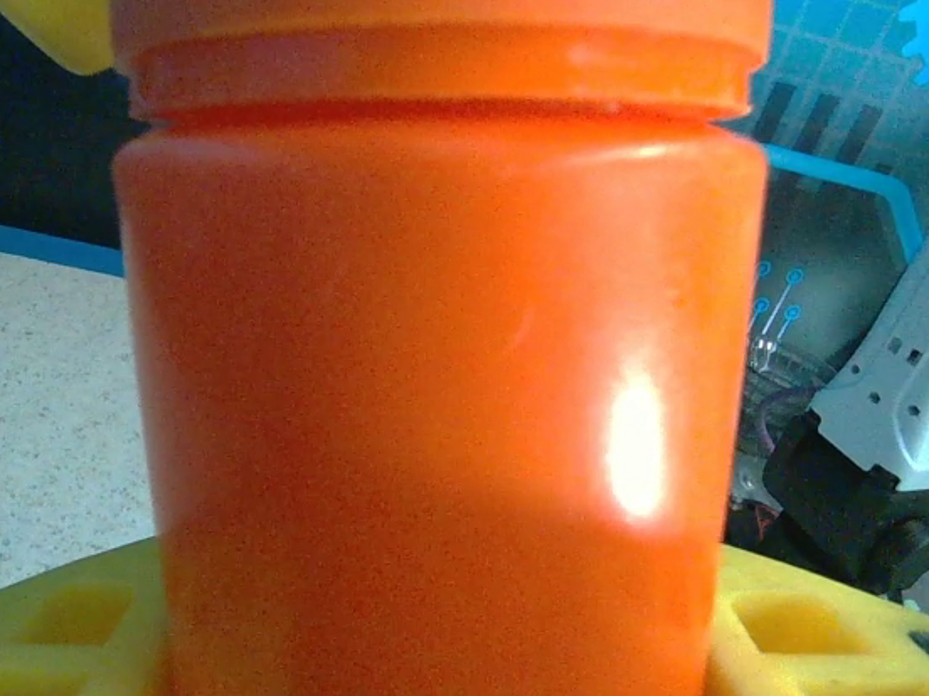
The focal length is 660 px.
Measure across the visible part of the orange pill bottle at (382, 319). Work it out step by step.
Physical span ≈ 5.1 cm
Edges: (133, 319), (748, 319)
Apparent span = 748 − 133 = 615 px
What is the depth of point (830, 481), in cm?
35.9
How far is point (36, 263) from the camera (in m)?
0.597
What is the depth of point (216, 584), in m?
0.054
